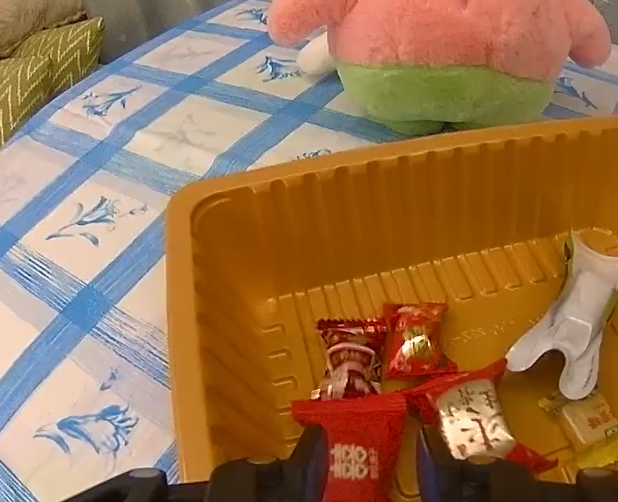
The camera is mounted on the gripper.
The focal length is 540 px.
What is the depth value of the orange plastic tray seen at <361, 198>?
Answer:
Estimated at 26 centimeters.
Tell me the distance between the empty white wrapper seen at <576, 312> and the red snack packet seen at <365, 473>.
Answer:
About 13 centimeters.
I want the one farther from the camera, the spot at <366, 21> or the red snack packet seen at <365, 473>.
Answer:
The spot at <366, 21> is the more distant one.
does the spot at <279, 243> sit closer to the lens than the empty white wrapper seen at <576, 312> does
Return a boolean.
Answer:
false
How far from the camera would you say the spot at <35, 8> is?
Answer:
94 centimeters.
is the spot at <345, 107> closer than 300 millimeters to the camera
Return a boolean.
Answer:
false
